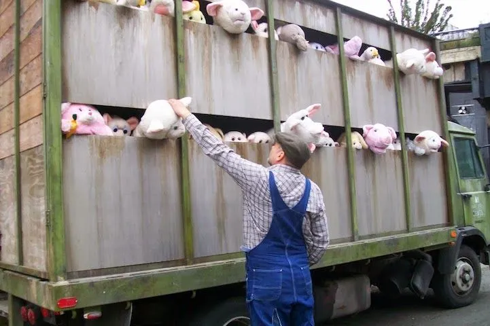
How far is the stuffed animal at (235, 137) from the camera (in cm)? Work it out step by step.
Endpoints: (224, 136), (246, 136)
Real size ≈ 17.5 cm
Size in the image = 246 − 224 = 22 px
Focal length ≈ 500 px
Distance from the camera = focal length × real size / size in the image = 500 × 17.5 / 22 = 397.7 cm
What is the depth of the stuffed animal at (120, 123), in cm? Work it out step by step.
Endpoints: (102, 116), (138, 121)
Real size ≈ 24.5 cm
Size in the image = √((138 − 102)² + (121 − 116)²) = 36 px
Distance from the camera = focal length × real size / size in the image = 500 × 24.5 / 36 = 340.3 cm
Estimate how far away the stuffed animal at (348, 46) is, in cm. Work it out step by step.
Endpoints: (325, 47), (361, 47)
Real size ≈ 34.7 cm
Size in the image = 361 − 325 = 36 px
Distance from the camera = focal length × real size / size in the image = 500 × 34.7 / 36 = 481.9 cm
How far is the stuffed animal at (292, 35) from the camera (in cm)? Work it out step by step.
Endpoints: (277, 29), (309, 45)
Real size ≈ 31.5 cm
Size in the image = √((309 − 277)² + (45 − 29)²) = 36 px
Distance from the camera = focal length × real size / size in the image = 500 × 31.5 / 36 = 437.5 cm
